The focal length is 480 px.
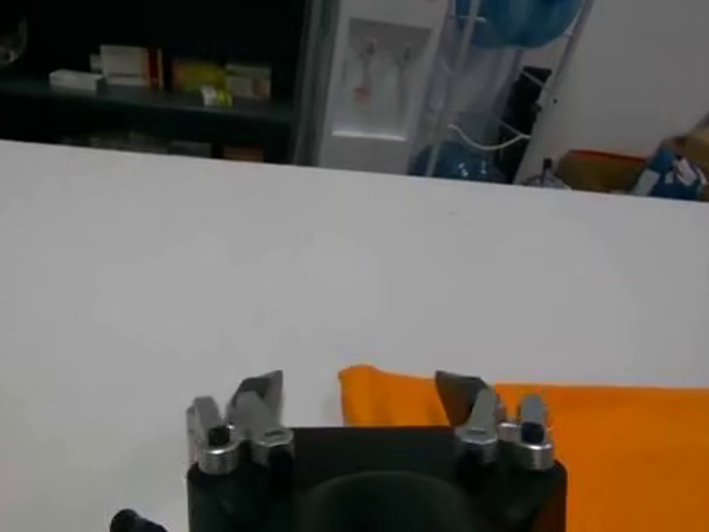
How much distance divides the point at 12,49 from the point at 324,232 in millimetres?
1531

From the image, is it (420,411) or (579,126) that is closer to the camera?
(420,411)

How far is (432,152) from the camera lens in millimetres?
1710

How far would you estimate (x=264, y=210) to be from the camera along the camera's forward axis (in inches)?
14.43

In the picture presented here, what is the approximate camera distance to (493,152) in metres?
1.782

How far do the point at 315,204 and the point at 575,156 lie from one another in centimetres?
195.5

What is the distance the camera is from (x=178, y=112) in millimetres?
1382

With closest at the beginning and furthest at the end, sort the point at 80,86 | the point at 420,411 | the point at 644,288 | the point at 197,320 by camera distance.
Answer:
the point at 420,411, the point at 197,320, the point at 644,288, the point at 80,86

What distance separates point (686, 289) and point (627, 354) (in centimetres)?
12.5

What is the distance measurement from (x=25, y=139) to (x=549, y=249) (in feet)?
5.853

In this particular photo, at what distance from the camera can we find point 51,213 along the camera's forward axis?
316 millimetres

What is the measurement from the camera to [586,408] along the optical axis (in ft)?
0.850

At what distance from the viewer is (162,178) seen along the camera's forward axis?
37.8cm

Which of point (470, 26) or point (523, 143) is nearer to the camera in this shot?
point (470, 26)

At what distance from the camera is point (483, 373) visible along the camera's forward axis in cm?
26.8

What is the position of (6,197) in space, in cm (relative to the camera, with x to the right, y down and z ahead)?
(-24.4, -4.8, 32.1)

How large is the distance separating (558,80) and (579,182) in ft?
1.869

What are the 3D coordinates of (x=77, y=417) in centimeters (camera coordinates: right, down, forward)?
(-12.2, 6.6, 20.3)

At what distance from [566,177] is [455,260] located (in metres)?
1.903

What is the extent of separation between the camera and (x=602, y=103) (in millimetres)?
1954

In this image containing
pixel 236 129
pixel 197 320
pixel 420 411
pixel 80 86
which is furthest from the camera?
pixel 236 129

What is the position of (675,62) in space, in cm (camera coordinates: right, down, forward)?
(126.2, -79.9, 190.5)

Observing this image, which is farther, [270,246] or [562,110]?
[562,110]
